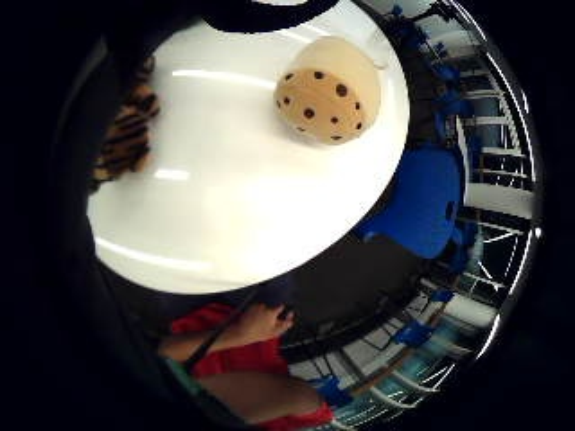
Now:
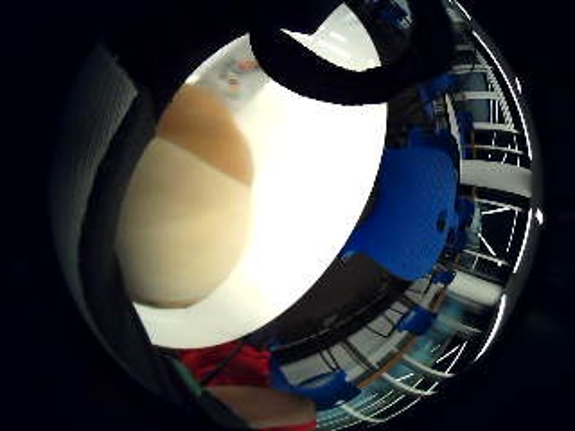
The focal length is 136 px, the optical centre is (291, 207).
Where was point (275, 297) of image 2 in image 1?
[349, 208]
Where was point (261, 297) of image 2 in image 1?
[342, 203]
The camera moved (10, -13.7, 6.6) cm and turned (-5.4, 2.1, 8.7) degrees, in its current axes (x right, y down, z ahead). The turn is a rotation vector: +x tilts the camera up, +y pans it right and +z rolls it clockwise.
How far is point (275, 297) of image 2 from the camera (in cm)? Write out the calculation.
Same point in image 1: (349, 208)
Lens distortion: too large to triangulate
Estimated depth ≈ 14.0 cm
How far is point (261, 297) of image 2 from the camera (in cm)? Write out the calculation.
Same point in image 1: (342, 203)
Lens distortion: too large to triangulate
Estimated depth ≈ 13.2 cm
